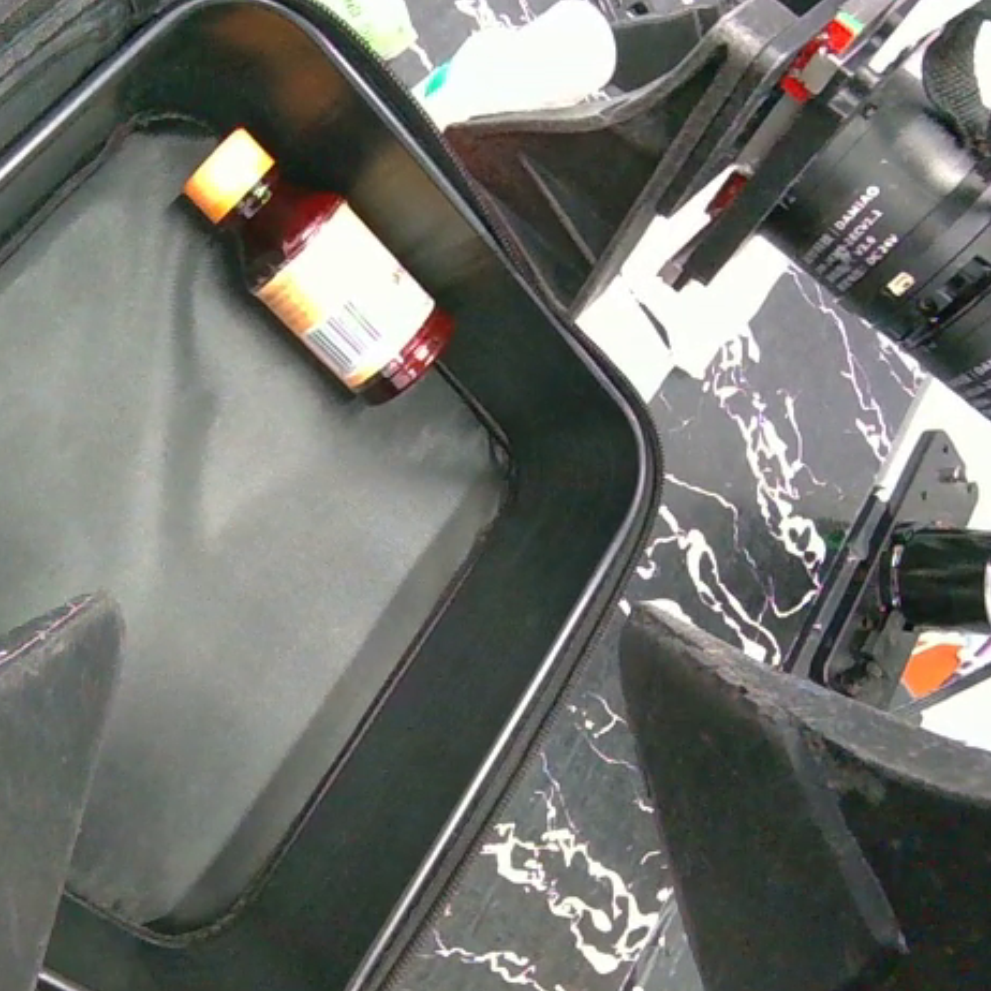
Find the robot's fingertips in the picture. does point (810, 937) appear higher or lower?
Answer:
lower
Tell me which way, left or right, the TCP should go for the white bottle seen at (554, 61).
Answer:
right
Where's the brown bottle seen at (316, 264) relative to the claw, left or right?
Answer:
left
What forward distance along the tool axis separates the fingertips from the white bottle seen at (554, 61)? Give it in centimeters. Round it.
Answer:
20 cm
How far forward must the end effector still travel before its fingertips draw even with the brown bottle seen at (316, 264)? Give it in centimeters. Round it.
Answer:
16 cm
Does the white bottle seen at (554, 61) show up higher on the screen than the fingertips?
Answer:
yes
